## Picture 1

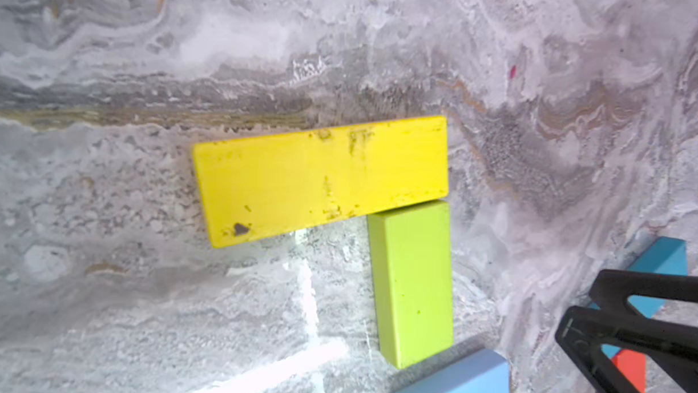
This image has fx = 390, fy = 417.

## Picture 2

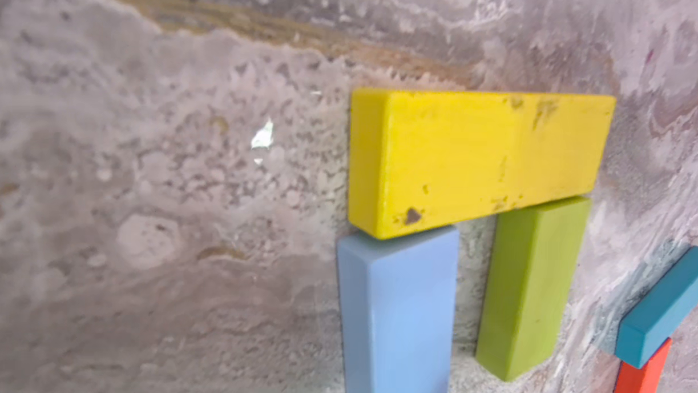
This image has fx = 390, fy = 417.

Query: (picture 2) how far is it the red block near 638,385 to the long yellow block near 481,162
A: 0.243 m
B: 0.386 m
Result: A
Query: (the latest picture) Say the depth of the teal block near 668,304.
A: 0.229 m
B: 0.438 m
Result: A
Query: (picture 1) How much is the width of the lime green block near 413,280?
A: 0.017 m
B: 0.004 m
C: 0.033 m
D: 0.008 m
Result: C
